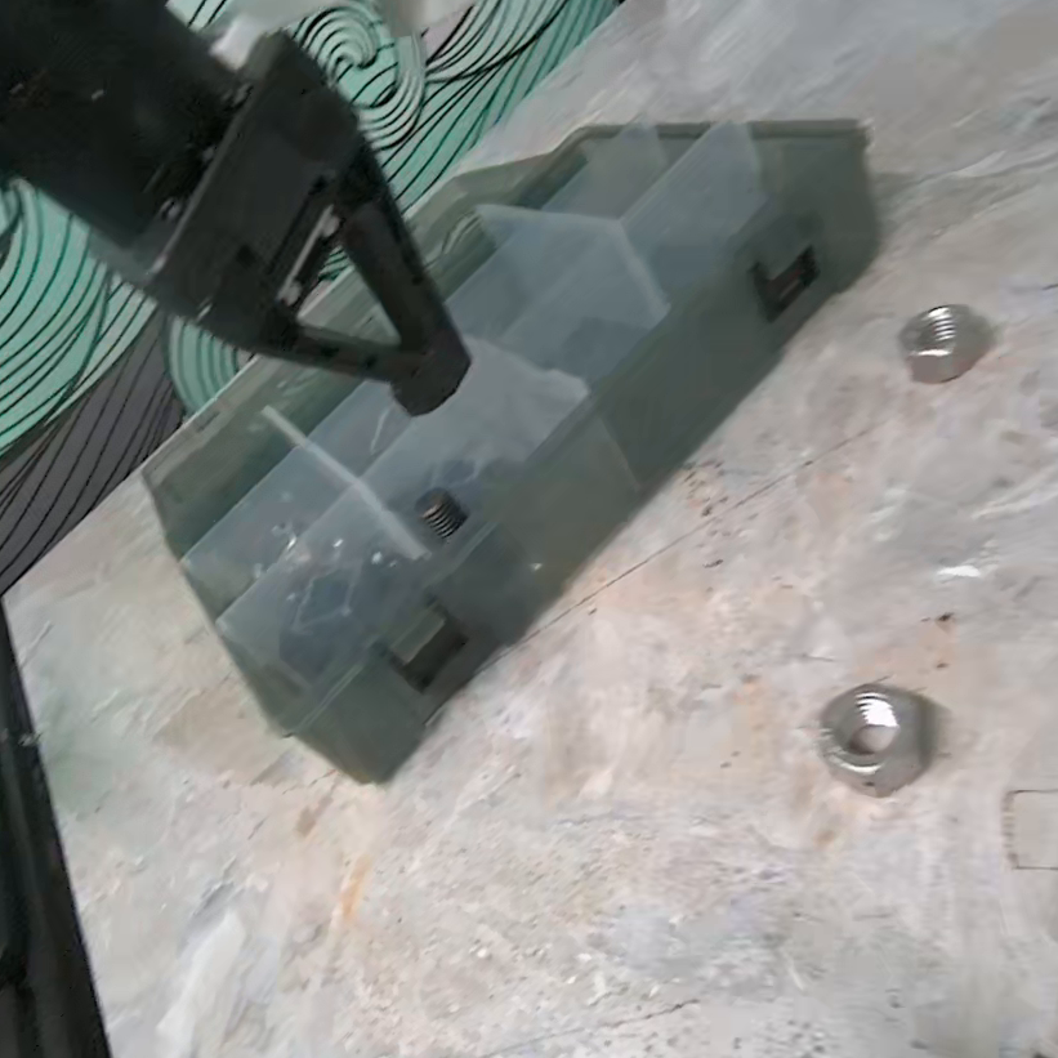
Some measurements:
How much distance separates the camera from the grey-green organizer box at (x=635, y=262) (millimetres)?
The camera is 365 mm from the grey-green organizer box at (x=635, y=262).
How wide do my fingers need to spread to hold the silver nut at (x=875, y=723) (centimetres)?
About 2.7 cm across.
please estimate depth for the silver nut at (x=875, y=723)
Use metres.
Maybe 0.227 m.
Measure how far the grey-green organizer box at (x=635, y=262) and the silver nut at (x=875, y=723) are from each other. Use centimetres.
~22.2 cm
